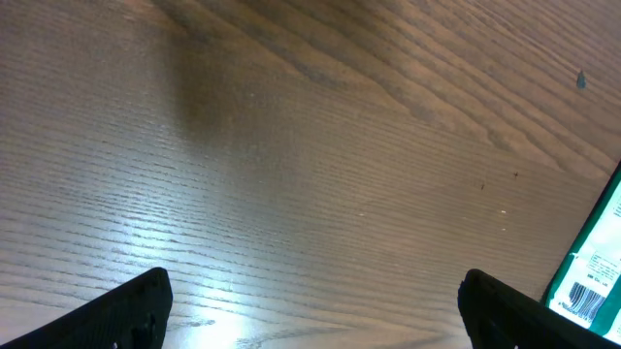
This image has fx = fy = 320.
For this image, is the camera closer to the point at x=232, y=132 or not, when compared with the point at x=593, y=64? Format: JSON
Answer:
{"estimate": true}
Where along the depth axis is the point at x=607, y=168, counting from the camera? Give it in cm. Format: JSON
Answer:
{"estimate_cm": 32.1}
Tell me the distance between the point at x=607, y=168 and the point at x=176, y=269. Give it in cm. Format: JSON
Answer:
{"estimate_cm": 41.6}
Estimate the camera's range to the point at x=322, y=281. Give it in cm. Format: JSON
Answer:
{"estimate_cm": 24.6}
Estimate the distance that separates the point at x=593, y=64 and the point at x=232, y=132. Give it in cm. Format: JSON
Answer:
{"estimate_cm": 32.9}
How far away does the point at x=176, y=269 sit from the point where this was shot? Give it in cm. Format: JSON
Answer:
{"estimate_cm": 21.0}
